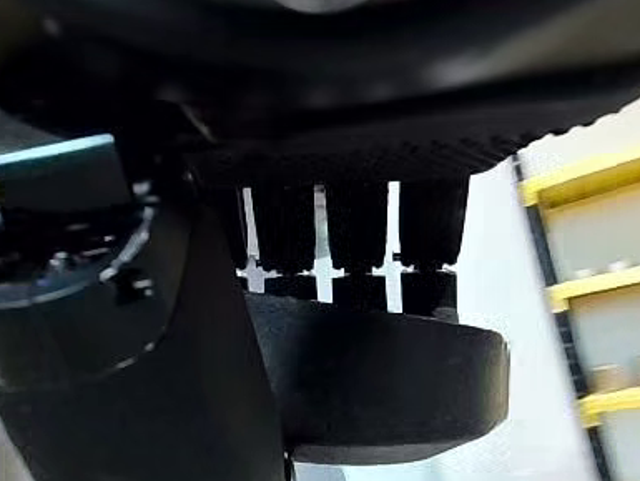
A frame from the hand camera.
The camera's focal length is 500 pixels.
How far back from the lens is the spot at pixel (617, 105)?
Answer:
About 0.067 meters.
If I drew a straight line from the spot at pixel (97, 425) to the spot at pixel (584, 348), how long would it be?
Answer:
About 1.952 meters.
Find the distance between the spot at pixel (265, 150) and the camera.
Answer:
About 0.065 meters.
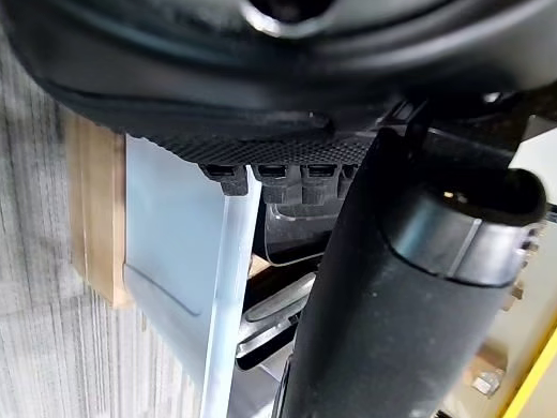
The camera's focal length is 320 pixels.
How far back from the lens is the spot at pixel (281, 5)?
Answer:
About 0.047 meters.
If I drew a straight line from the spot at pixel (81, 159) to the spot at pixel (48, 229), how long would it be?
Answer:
About 0.138 meters.
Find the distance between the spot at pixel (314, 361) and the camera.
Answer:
About 0.073 meters.
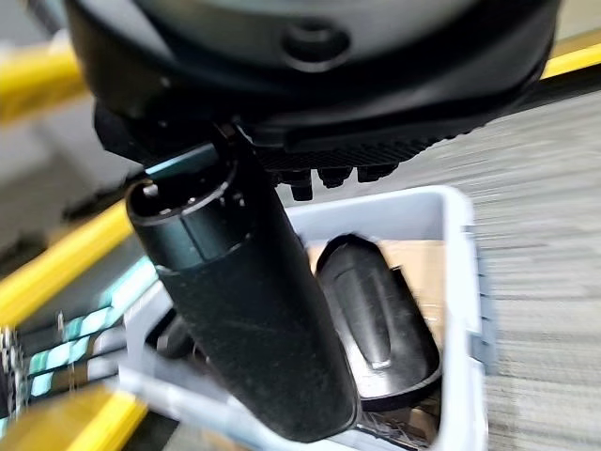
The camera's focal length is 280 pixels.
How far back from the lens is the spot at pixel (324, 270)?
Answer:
About 0.455 meters.
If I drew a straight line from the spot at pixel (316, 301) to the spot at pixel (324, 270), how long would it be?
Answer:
About 0.370 meters.
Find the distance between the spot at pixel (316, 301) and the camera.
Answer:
About 0.088 meters.
